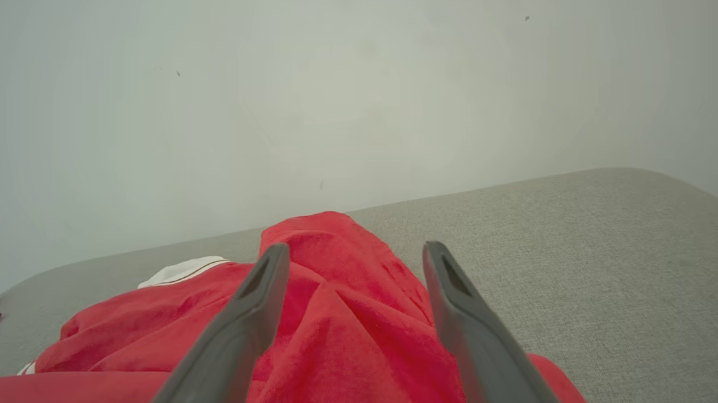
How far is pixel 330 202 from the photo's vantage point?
658 mm

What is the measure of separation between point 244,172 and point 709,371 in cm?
66.1

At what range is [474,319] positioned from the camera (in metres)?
0.078

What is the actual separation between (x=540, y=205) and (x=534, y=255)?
0.105 m

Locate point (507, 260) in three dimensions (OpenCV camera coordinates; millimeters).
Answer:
(134, 53, 293)

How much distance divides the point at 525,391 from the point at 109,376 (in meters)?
0.279

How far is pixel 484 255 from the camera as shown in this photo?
306 millimetres

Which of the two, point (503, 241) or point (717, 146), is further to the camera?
point (717, 146)

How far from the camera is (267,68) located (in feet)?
1.938

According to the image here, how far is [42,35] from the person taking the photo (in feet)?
2.007

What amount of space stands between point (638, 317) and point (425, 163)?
436 millimetres

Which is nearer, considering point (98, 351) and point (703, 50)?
point (98, 351)

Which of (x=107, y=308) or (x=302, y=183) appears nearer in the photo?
(x=107, y=308)

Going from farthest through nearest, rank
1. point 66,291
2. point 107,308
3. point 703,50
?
point 703,50
point 66,291
point 107,308

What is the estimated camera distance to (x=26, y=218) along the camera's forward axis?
0.745 metres

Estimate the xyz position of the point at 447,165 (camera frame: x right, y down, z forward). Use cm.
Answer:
(16.0, -6.5, 61.0)

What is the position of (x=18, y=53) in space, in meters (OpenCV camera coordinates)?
(-0.616, -0.269, 0.626)

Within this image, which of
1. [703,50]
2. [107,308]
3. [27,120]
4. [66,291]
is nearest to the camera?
[107,308]

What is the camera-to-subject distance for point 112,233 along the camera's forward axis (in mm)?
735

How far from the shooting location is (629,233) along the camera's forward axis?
0.292 m

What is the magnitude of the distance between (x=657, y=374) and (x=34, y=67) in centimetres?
95.5

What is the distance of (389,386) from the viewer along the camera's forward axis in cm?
18.5

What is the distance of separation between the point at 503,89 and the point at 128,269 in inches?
24.92
